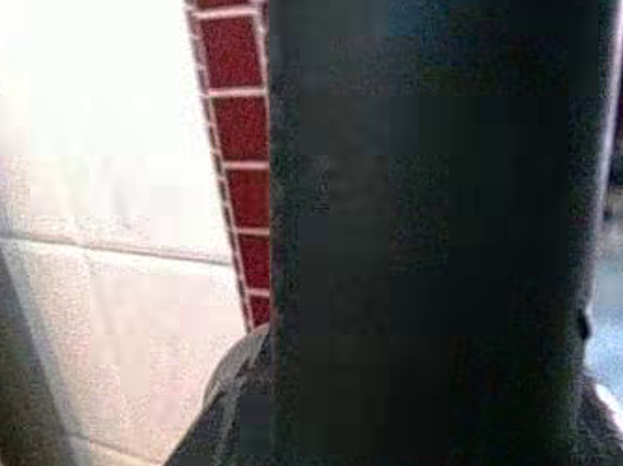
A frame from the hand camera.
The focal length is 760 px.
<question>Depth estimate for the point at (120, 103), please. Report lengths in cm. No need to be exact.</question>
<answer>Approximately 55 centimeters.</answer>
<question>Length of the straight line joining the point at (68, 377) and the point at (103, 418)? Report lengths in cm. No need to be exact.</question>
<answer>About 5 centimeters apart.</answer>
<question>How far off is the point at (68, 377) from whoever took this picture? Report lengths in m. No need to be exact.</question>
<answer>The depth is 0.75 meters.</answer>
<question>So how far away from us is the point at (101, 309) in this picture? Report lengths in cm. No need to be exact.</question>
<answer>About 67 centimeters from the camera.</answer>
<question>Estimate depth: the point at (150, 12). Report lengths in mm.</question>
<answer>I'd say 499 millimeters.</answer>
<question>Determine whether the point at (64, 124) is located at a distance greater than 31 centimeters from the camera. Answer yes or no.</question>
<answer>yes</answer>
